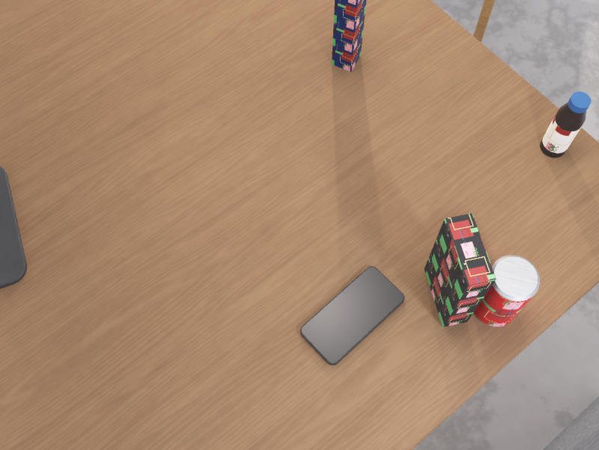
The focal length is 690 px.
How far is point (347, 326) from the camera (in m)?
1.017
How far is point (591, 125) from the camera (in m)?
2.048
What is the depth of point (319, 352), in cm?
100.2
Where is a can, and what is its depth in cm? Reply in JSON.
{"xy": [508, 290], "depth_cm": 91.8}
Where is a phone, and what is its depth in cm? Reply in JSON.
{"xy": [352, 315], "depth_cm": 102.4}
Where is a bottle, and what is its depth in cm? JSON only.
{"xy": [565, 125], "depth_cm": 106.6}
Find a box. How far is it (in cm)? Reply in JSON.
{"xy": [458, 270], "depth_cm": 88.8}
